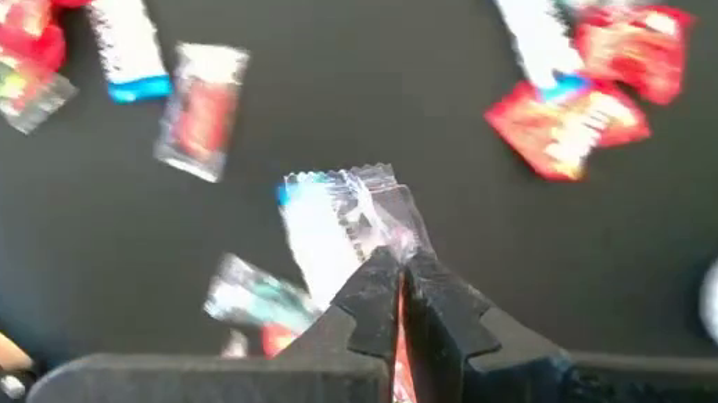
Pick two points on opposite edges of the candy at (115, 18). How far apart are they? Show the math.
Physical size ~ 3.1 cm
Edges: (91, 25), (146, 11)
Size in the image = sqrt((146 - 91)**2 + (25 - 11)**2) = 57 px
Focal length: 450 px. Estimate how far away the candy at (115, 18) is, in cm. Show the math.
Distance = focal length * physical size / size in the image = 450 * 3.1 / 57 = 24.5 cm
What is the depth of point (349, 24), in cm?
27.8
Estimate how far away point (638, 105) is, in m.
0.314
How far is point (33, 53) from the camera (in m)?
0.240
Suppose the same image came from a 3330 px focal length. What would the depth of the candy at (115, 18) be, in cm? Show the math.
Distance = focal length * physical size / size in the image = 3330 * 3.1 / 57 = 181.1 cm
